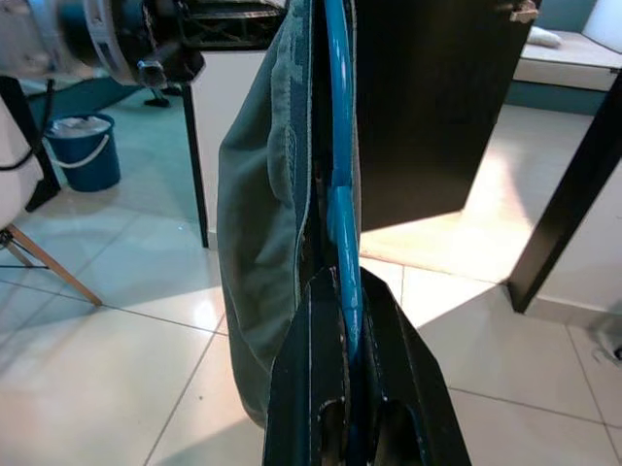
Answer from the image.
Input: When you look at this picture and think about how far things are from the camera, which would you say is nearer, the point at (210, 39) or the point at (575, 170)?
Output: point at (210, 39)
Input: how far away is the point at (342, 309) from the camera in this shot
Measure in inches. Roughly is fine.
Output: 3
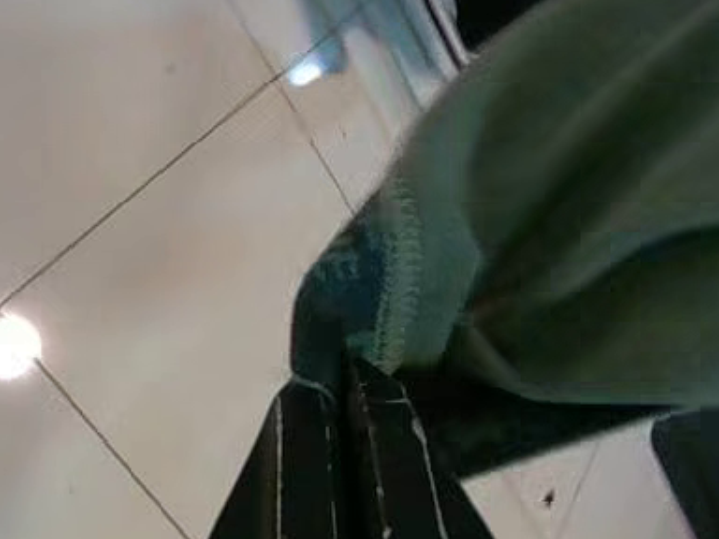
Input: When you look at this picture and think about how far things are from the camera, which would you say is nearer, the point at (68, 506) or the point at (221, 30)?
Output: point at (68, 506)
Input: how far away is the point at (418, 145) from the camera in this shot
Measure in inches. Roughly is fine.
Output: 5
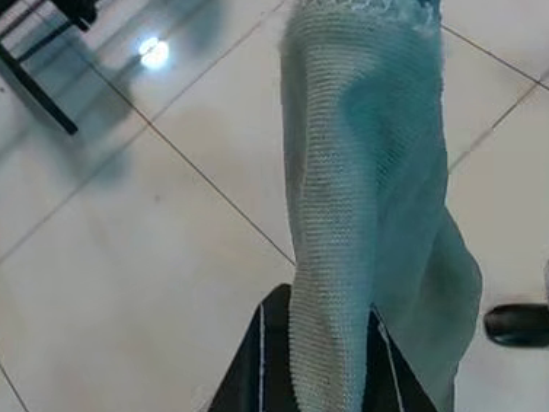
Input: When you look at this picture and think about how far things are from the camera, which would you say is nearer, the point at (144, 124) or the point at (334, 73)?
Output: point at (334, 73)
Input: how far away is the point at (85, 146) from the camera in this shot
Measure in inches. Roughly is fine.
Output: 48
